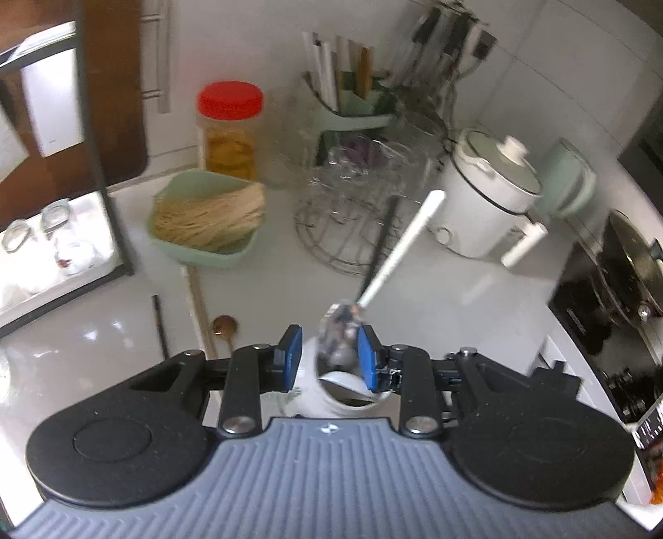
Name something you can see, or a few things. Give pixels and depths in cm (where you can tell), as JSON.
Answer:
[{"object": "copper spoon", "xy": [224, 328], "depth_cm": 34.1}, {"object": "white cooker", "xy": [489, 199], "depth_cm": 43.8}, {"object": "stove", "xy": [613, 299]}, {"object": "red-lidded jar", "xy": [230, 129], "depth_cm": 36.7}]

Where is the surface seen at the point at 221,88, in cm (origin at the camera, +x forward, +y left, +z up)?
(36.2, 15.2, 23.9)

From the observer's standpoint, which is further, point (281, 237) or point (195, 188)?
point (281, 237)

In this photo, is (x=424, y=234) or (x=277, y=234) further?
(x=424, y=234)

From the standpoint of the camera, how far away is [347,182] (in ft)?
1.320

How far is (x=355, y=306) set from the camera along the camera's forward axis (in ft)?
0.715

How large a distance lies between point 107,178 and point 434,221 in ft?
1.707

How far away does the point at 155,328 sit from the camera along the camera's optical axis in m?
0.315

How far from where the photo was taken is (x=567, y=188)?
61.6 centimetres

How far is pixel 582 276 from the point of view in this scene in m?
0.664

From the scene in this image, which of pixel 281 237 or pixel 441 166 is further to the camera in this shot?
pixel 441 166

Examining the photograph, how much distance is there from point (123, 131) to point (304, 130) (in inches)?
9.84

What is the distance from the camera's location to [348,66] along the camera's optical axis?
460 millimetres

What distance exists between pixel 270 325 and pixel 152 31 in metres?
0.390

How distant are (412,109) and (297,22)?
27.5 centimetres

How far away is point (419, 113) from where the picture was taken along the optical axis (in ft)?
1.694

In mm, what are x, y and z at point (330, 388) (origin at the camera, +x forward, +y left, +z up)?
(214, 1, -92)

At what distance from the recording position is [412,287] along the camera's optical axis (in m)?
0.464
